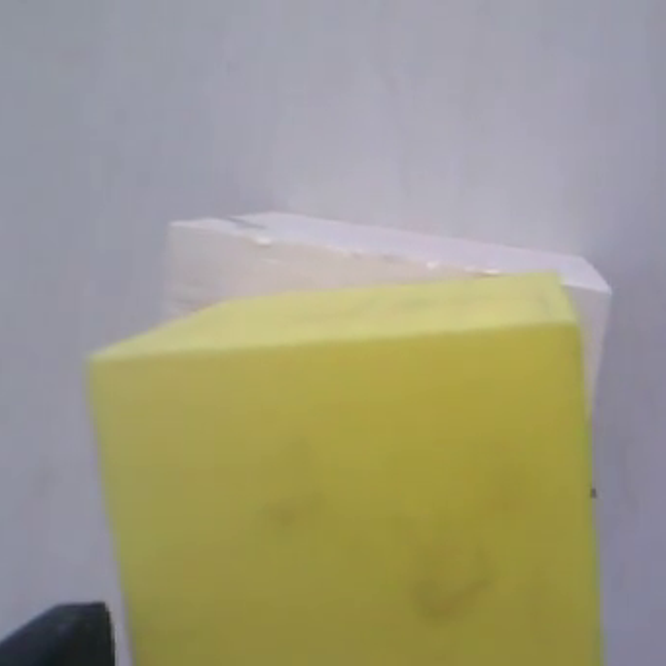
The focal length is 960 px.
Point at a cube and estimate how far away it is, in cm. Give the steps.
Location: (347, 472)
Opposite edges: (118, 560), (592, 525)
Size in pixels = √((592 - 118)² + (560 - 525)²) = 475 px
Real size ≈ 5.7 cm
Distance = focal length × real size / size in pixels = 960 × 5.7 / 475 = 11.5 cm
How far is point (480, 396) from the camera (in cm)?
11.0
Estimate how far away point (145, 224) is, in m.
0.249
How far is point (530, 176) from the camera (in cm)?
23.7
